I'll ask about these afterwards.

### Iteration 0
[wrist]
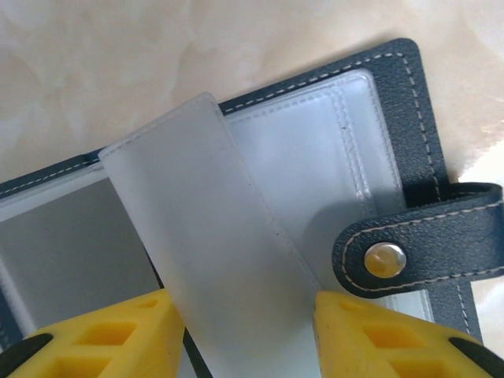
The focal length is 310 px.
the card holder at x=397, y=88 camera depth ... 7.9 centimetres
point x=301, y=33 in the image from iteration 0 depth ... 8.5 centimetres
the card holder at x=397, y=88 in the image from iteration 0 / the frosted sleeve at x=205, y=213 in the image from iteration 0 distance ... 6.0 centimetres

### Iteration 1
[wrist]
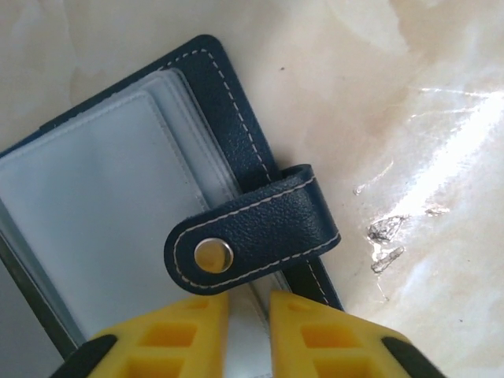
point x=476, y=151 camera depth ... 8.1 centimetres
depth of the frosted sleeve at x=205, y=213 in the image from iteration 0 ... 8.4 centimetres

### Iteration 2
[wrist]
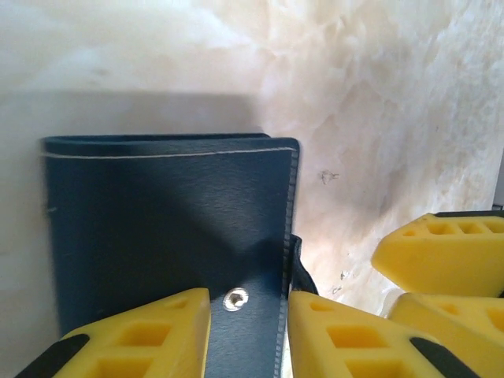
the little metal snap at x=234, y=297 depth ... 10.3 centimetres
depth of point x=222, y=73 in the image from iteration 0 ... 9.2 centimetres
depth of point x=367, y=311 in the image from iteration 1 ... 9.6 centimetres
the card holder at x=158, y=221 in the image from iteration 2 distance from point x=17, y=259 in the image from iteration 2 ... 3.6 centimetres
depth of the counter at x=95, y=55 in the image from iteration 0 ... 9.8 centimetres
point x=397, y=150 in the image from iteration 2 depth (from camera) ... 20.9 centimetres
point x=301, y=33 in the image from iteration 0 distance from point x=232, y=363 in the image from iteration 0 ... 9.5 centimetres
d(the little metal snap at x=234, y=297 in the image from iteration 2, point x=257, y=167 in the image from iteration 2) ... 4.4 centimetres
